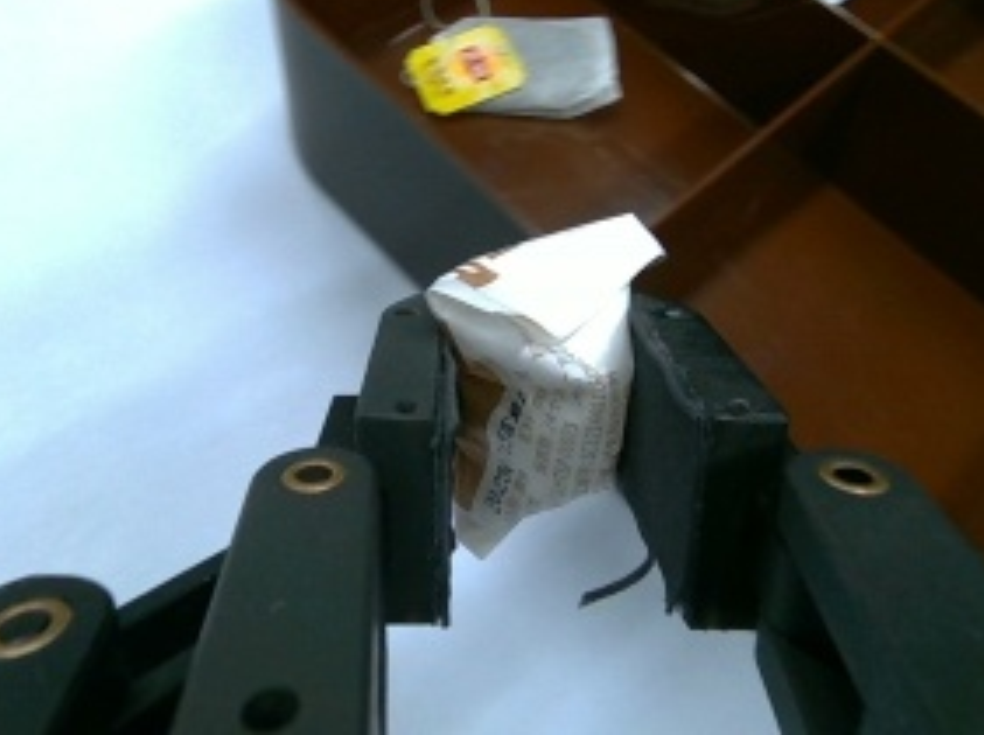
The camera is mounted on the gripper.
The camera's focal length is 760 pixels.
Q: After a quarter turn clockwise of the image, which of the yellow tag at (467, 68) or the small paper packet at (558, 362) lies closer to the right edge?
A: the yellow tag
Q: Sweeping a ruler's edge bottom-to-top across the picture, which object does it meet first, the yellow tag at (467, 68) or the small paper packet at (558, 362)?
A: the small paper packet
